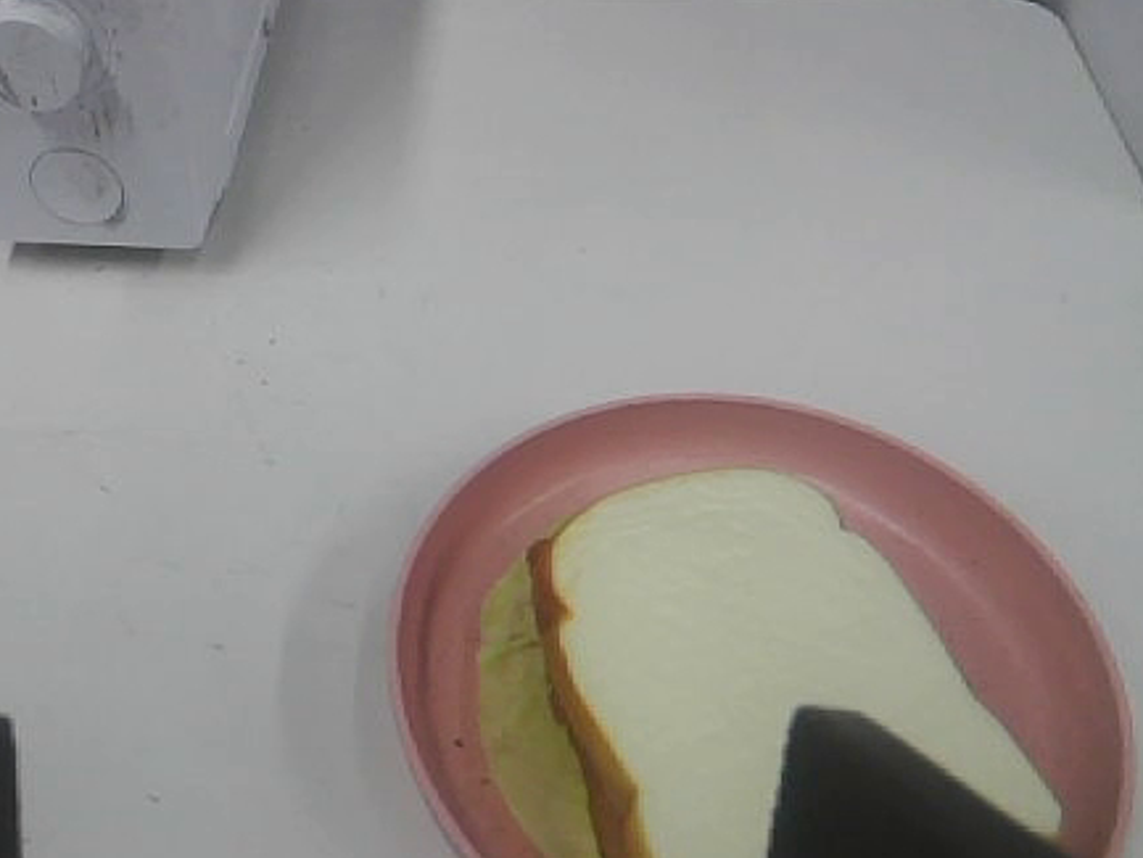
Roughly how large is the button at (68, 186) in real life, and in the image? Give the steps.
Physical size ≈ 3.6 cm
Edge pixels: (32, 186), (122, 186)
Size in pixels = 122 - 32 = 90 px
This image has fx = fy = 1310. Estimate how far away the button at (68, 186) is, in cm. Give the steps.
Distance from the camera = focal length * physical size / size in pixels = 1310 * 3.6 / 90 = 52.4 cm
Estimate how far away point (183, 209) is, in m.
0.518
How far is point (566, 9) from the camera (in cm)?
68.3
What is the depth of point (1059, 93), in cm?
62.5
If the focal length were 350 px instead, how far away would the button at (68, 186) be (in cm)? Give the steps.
Distance from the camera = focal length * physical size / size in pixels = 350 * 3.6 / 90 = 14.0 cm
